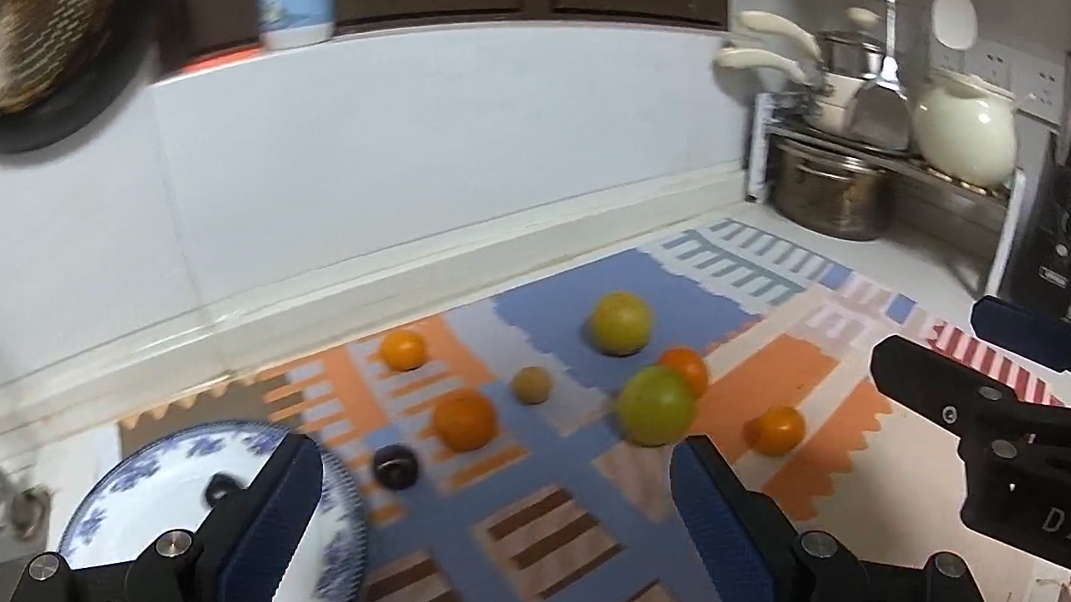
<question>Gust hitting the blue-and-white plate at (328,571) on its centre-facing side: would it move left or right in the photo?</question>
<answer>left</answer>
<question>Tallying items from right to left across the image, does the yellow-green fruit at (621,323) get tallied before the dark fruit at (394,467)?</question>
<answer>yes</answer>
<question>If the dark fruit at (394,467) and the yellow-green fruit at (621,323) were packed in a box in reverse order from how the photo shows them, which side would the dark fruit at (394,467) be on, right or left?</question>
<answer>right</answer>
<question>Does the part of the blue-and-white plate at (328,571) lie within pixel columns 0 to width / 2?</question>
<answer>yes</answer>
